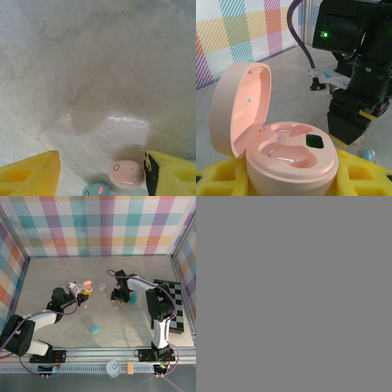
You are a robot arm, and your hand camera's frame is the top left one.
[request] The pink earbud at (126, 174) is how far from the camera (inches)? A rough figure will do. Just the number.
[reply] 4
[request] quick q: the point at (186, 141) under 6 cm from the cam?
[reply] No
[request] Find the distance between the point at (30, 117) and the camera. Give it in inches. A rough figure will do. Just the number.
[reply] 4
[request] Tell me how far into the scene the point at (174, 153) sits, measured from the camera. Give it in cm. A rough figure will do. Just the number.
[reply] 9
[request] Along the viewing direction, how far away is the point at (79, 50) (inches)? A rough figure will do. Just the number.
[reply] 3
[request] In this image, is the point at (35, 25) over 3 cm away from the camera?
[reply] Yes
